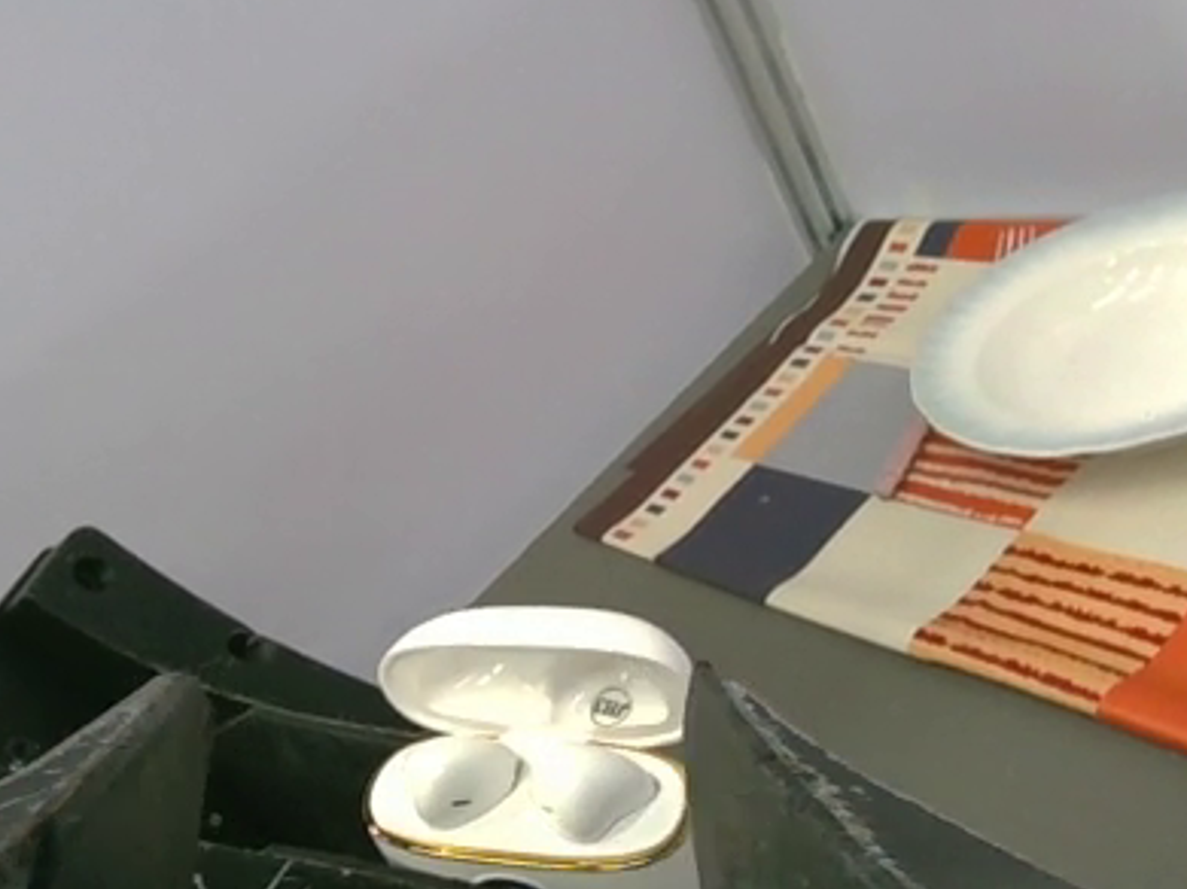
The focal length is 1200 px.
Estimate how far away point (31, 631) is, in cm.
21.9
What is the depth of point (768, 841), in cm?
10.6
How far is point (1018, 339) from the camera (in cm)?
63.4
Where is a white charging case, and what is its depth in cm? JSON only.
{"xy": [528, 680], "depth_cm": 18.9}
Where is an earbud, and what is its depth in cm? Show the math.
Position in the image: (461, 780)
Edges: (411, 795), (517, 759)
Size in the image = √((517 − 411)² + (795 − 759)²) = 112 px
True size ≈ 1.8 cm
Distance from the camera = focal length × true size ÷ size in the image = 1200 × 1.8 ÷ 112 = 19.3 cm
